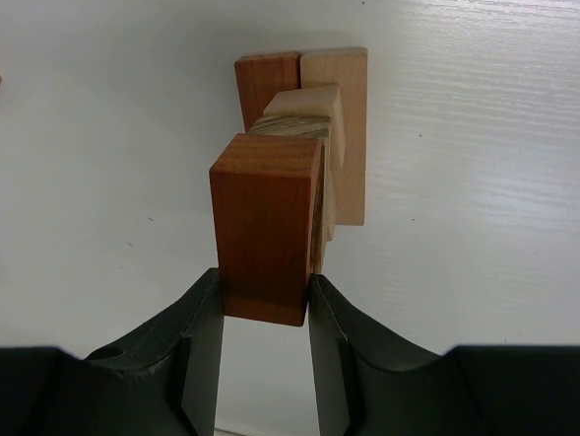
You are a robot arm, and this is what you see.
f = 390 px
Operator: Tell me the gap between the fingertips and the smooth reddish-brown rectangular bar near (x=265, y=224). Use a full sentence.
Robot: The smooth reddish-brown rectangular bar near (x=265, y=224) sits 0.038 m from the gripper's fingertips.
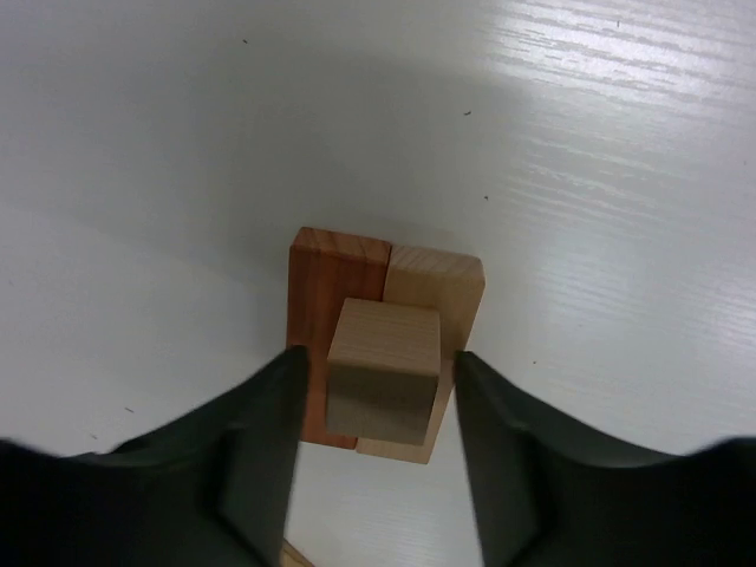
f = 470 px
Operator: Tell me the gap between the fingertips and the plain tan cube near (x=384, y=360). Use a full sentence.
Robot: The plain tan cube near (x=384, y=360) sits 0.028 m from the gripper's fingertips.
